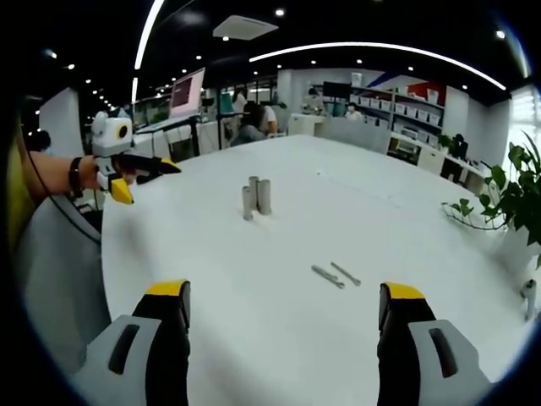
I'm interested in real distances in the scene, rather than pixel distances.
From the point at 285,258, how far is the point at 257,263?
4.0 cm
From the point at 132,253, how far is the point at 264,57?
568.9 cm
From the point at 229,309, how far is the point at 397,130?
513.8 cm
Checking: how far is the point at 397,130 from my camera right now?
363.3 cm
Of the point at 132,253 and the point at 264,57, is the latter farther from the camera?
yep
